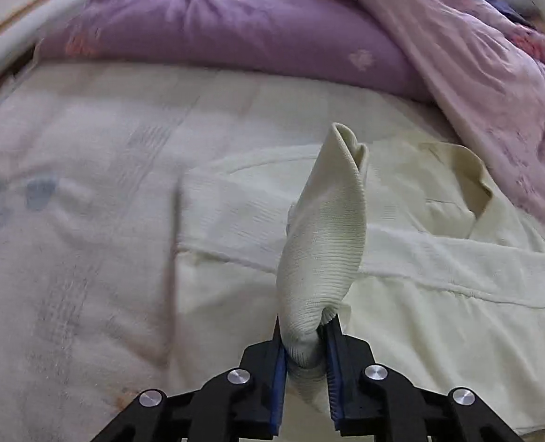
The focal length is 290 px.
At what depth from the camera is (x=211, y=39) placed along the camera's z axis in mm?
360

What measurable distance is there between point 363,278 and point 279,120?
8.49 inches

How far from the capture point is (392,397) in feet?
0.193

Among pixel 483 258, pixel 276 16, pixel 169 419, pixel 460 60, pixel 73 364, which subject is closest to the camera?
pixel 169 419

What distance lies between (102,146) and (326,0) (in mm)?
436

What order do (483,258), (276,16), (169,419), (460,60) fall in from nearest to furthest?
(169,419)
(483,258)
(460,60)
(276,16)

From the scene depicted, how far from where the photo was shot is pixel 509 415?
149 mm

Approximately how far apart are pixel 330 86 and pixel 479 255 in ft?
0.985

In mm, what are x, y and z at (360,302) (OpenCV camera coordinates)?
(63, 59, 196)

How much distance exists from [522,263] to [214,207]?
1.101 ft

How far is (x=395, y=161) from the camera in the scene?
1.012 ft

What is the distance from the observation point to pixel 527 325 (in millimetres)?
192

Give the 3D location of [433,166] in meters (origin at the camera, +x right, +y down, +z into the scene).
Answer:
(0.195, -0.071, 0.308)

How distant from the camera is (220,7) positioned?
38.0 cm

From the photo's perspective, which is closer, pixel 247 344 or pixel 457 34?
pixel 247 344

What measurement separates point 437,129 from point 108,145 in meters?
0.435

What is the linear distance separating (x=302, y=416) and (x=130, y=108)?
1.307 ft

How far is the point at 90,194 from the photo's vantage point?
258 millimetres

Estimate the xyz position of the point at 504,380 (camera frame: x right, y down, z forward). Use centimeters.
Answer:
(20.9, 14.3, 16.7)

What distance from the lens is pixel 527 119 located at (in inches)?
11.51

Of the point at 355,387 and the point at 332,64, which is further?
the point at 332,64

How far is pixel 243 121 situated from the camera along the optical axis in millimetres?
328
